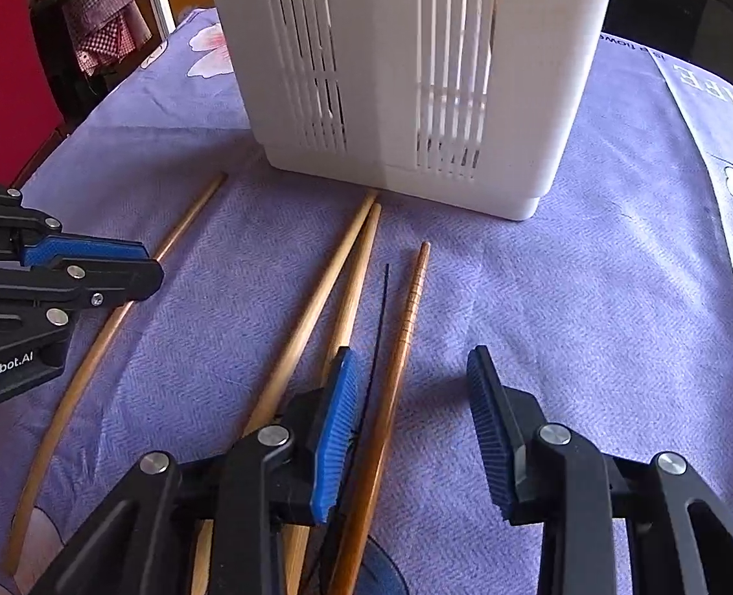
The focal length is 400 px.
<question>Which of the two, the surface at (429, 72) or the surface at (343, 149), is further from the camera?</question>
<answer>the surface at (343, 149)</answer>
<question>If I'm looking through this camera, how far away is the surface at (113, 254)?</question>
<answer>about 13.3 centimetres</answer>
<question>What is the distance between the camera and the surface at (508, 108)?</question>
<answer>about 11.1 centimetres</answer>
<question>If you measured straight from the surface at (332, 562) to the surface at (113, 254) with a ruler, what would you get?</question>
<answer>about 13.3 centimetres</answer>
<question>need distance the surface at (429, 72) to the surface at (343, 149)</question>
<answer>about 5.5 centimetres</answer>
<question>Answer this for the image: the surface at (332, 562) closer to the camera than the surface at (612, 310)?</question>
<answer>yes</answer>
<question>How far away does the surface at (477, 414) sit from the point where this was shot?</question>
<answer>about 10.4 centimetres</answer>
